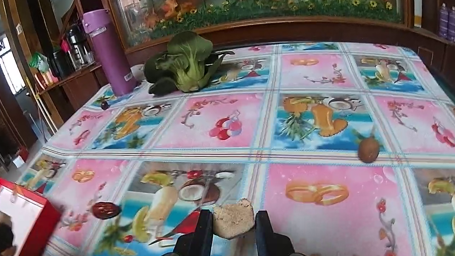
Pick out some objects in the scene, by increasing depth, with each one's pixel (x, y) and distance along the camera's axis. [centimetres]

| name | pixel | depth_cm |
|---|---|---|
| dried red date | [100, 210] | 18.6 |
| purple thermos bottle | [108, 50] | 38.8 |
| coffee maker | [80, 53] | 129.4 |

